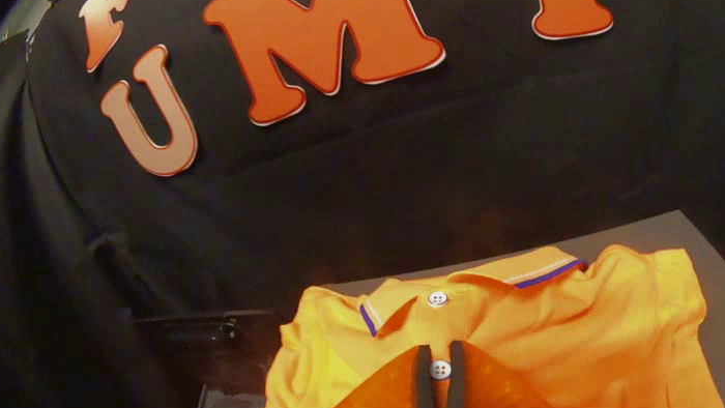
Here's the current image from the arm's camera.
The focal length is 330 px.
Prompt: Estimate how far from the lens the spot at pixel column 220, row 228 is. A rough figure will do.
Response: Maybe 836 mm.

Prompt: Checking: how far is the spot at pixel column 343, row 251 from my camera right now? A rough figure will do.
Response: It's roughly 795 mm from the lens.

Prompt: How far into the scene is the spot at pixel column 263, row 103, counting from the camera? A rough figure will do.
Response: It's about 606 mm away.

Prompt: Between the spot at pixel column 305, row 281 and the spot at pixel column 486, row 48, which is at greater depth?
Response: It would be the spot at pixel column 305, row 281.

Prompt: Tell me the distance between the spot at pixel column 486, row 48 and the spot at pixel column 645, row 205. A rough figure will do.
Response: Around 561 mm, point to point.

